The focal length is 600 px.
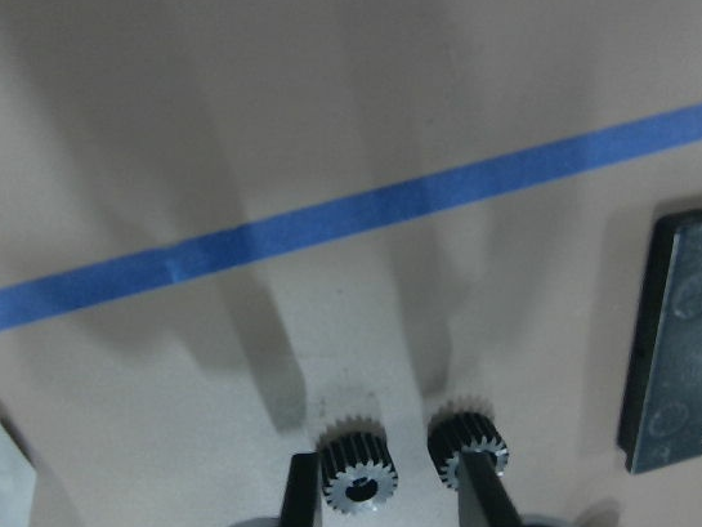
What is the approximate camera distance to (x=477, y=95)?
13.4cm

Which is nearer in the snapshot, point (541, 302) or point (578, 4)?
point (578, 4)

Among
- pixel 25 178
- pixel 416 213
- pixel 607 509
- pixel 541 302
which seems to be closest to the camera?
pixel 25 178

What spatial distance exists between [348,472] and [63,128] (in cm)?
11.0

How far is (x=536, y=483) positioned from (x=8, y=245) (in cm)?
17.1

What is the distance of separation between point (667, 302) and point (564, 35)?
7.7 cm

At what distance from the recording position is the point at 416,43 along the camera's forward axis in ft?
0.41

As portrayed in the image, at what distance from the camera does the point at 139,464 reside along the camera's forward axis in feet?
0.52

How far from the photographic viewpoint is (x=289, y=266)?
14.2 centimetres

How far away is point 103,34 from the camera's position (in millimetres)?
111

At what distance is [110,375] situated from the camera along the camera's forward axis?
5.65 inches

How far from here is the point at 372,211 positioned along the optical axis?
0.461 feet

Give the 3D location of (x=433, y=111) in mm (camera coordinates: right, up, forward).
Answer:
(18, 34, 133)

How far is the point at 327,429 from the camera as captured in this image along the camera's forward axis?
167 mm

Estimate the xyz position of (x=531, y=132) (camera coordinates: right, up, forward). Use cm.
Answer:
(4.2, 3.1, 14.1)

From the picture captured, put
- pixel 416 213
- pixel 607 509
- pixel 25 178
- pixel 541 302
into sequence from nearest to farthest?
pixel 25 178
pixel 416 213
pixel 541 302
pixel 607 509

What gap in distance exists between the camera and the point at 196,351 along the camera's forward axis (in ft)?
0.48

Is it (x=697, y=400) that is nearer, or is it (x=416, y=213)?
(x=416, y=213)

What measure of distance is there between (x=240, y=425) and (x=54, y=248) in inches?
2.61

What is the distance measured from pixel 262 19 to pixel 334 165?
3.3cm

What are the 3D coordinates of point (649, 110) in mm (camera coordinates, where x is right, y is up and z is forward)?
(72, 37, 145)

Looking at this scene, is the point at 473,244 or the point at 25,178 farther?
the point at 473,244

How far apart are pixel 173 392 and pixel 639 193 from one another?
130 mm
